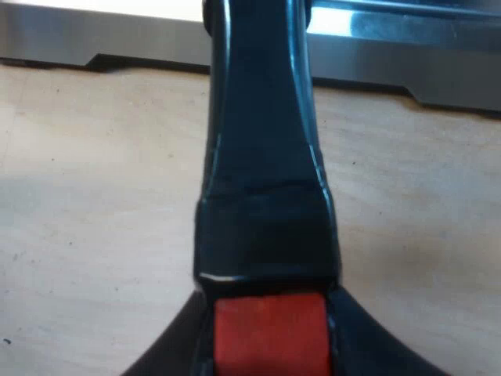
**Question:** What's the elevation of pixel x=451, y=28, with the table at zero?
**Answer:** 5.6 centimeters.

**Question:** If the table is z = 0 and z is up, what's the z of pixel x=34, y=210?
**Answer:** 0.0 centimeters.

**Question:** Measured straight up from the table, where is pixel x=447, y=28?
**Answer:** 5.6 centimeters.

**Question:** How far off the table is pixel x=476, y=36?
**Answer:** 5.6 centimeters.

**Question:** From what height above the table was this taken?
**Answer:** 23.7 centimeters.

